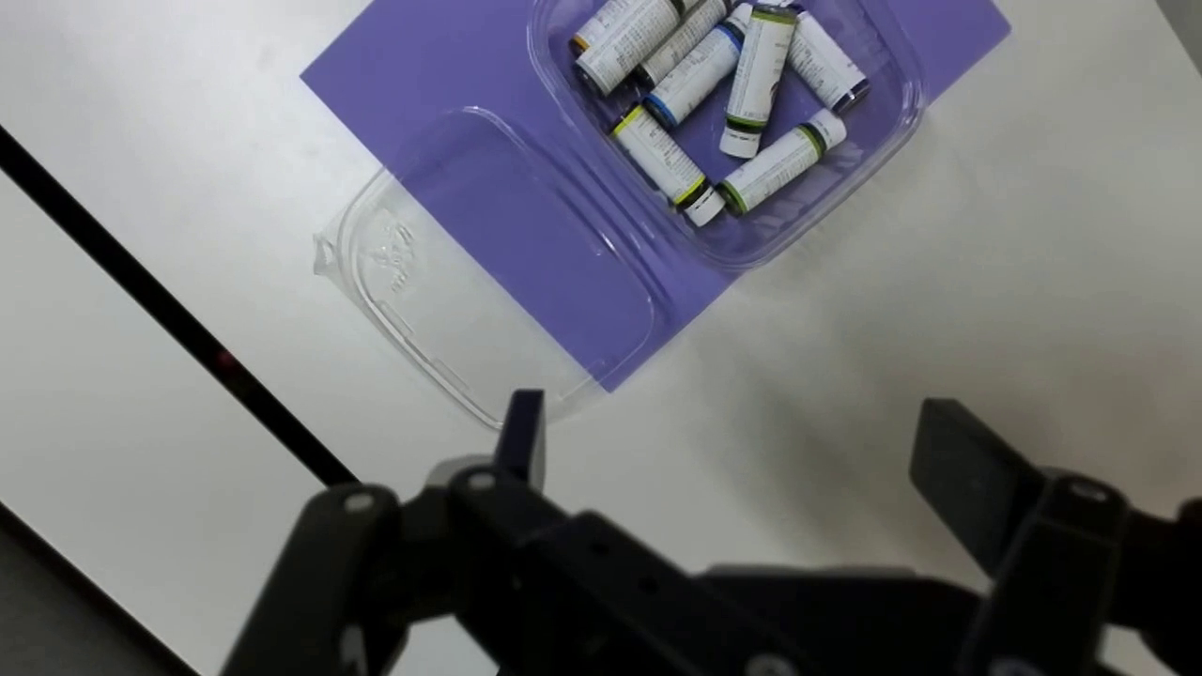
If you packed items into a bag while scanning the picture left to right, would the lid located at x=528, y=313 go in after the black strip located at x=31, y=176?
Answer: yes
Scanning the image like a line of English text, which would you come to first, the black strip or the lid?
Answer: the black strip
